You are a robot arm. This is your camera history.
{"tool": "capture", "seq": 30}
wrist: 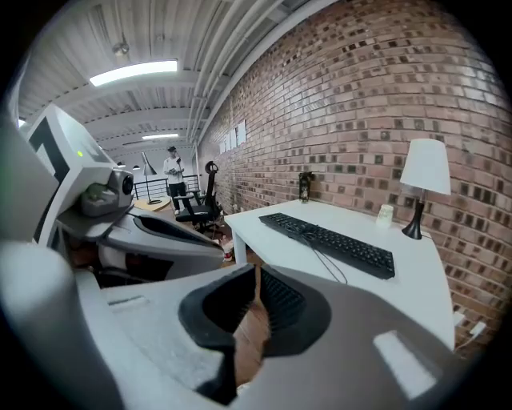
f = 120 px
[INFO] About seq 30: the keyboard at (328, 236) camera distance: 0.33 metres
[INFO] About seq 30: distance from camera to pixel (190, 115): 2.53 metres
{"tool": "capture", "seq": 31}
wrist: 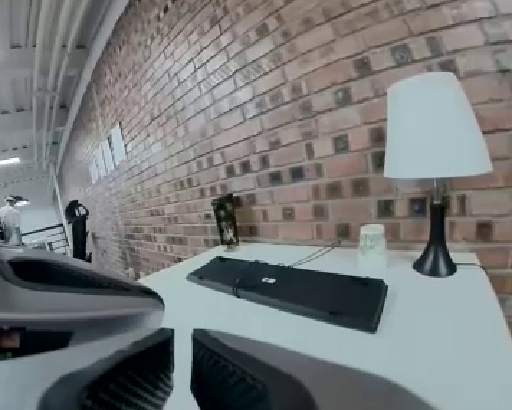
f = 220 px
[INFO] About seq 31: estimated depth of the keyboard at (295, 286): 0.42 metres
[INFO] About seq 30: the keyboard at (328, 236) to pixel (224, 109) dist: 2.60 metres
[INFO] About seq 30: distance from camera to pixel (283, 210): 0.65 metres
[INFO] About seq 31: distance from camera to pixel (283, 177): 0.73 metres
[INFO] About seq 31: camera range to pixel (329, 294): 0.38 metres
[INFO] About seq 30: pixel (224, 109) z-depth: 1.92 metres
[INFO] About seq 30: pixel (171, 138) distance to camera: 3.41 metres
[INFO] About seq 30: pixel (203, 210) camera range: 1.58 metres
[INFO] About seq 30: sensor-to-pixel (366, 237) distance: 0.33 metres
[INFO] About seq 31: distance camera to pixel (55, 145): 2.82 metres
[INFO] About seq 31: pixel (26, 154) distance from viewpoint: 2.50 metres
